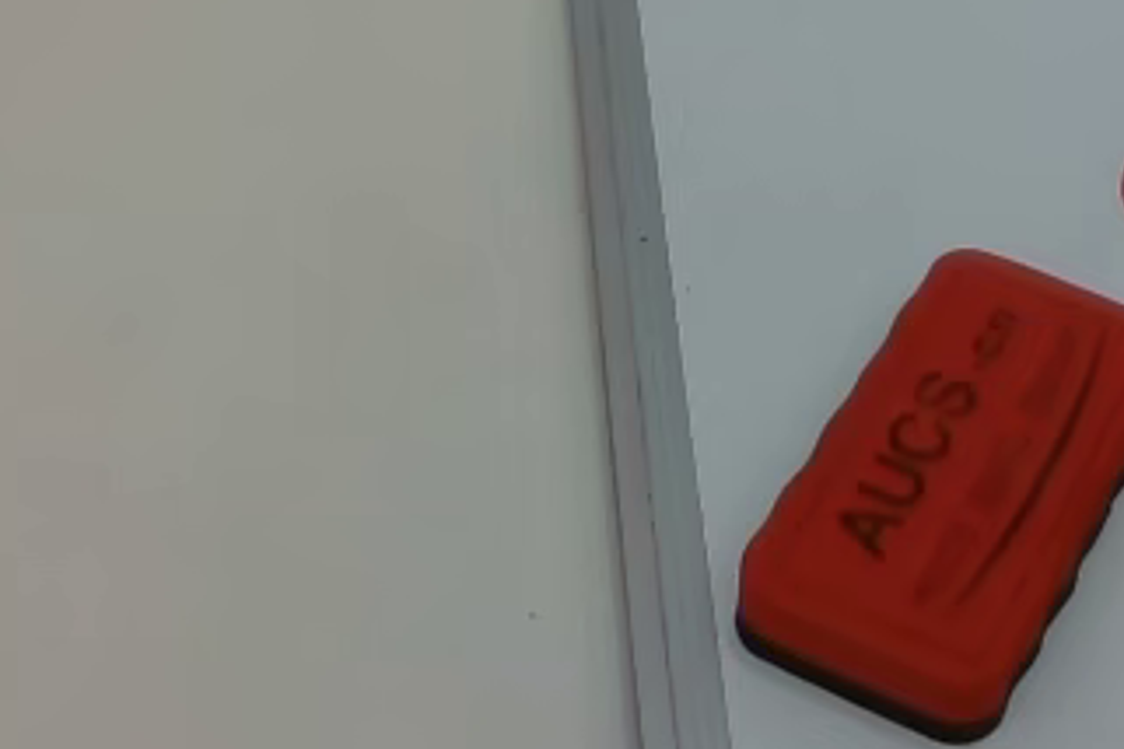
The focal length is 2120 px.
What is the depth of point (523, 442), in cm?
46.4
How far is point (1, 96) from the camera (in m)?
0.528
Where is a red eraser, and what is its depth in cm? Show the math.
Location: (961, 491)
Endpoints: (830, 421), (1082, 551)
Apparent size = sqrt((1082 - 830)^2 + (551 - 421)^2) = 284 px
True size ≈ 5.8 cm
Depth = focal length * true size / apparent size = 2120 * 5.8 / 284 = 43.3 cm
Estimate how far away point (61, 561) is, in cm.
44.0
